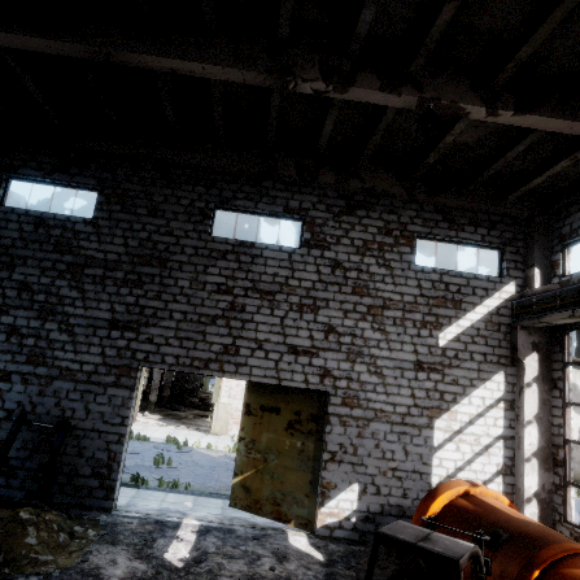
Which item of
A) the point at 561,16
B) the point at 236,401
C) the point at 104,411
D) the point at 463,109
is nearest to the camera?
the point at 561,16

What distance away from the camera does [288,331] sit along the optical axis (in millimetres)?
12276

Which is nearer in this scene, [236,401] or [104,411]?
[104,411]

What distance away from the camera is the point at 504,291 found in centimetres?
1326

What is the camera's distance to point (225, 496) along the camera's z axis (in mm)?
15101

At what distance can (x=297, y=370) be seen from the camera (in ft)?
39.7

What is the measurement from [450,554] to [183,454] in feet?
59.9

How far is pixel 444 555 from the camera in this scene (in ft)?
16.1

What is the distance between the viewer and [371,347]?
12.5 meters

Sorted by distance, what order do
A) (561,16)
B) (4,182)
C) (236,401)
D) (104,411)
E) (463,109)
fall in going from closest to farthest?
(561,16) < (463,109) < (104,411) < (4,182) < (236,401)

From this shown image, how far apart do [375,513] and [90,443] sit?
8071mm

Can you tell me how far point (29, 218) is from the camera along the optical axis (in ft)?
39.5

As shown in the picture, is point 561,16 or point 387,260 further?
point 387,260

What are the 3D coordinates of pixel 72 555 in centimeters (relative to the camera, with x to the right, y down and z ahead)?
(-446, 543, 824)

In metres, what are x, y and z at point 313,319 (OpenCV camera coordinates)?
(0.67, 0.89, 12.43)

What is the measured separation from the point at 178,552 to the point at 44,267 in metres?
8.48

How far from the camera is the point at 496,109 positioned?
8.92m

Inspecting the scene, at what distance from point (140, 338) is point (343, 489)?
711 centimetres

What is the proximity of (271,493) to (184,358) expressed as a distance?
478 cm

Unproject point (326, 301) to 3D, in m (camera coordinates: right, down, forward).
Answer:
(1.06, 0.35, 12.57)

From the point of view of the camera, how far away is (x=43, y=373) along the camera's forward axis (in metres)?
11.3

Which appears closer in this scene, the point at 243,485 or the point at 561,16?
the point at 561,16

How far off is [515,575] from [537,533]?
0.93 meters
